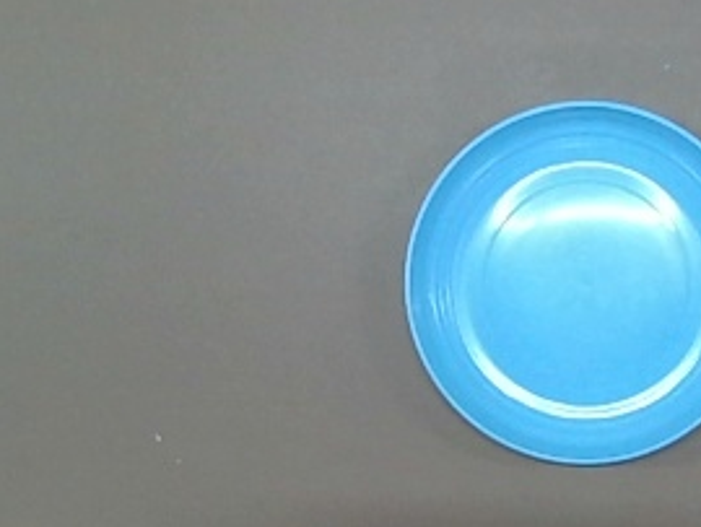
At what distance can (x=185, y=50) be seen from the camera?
61.7 centimetres

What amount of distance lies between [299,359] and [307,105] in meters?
0.14

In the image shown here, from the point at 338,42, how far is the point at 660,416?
27.8 cm

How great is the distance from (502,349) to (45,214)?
27.8 centimetres

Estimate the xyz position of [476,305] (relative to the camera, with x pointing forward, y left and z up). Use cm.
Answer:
(56.2, -7.1, -2.3)

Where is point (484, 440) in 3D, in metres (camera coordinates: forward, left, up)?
(0.571, -0.077, -0.102)

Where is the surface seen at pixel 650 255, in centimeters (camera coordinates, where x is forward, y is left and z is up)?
(54.4, -16.6, 0.5)

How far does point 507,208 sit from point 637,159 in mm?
76

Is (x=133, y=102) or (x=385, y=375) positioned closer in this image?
(x=385, y=375)

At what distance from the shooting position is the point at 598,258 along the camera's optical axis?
0.55m

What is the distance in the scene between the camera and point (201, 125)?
614 mm

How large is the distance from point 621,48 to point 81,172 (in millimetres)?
318

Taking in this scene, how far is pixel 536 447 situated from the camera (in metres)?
0.54

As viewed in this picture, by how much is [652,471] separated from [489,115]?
0.22 metres

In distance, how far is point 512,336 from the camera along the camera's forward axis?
1.831 feet

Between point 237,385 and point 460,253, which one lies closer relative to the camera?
point 460,253

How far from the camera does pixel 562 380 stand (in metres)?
0.55

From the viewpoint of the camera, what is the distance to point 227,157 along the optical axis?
0.61 meters

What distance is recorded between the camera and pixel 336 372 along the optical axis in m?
0.59

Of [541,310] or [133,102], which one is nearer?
[541,310]

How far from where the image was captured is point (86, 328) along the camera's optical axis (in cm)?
62.6
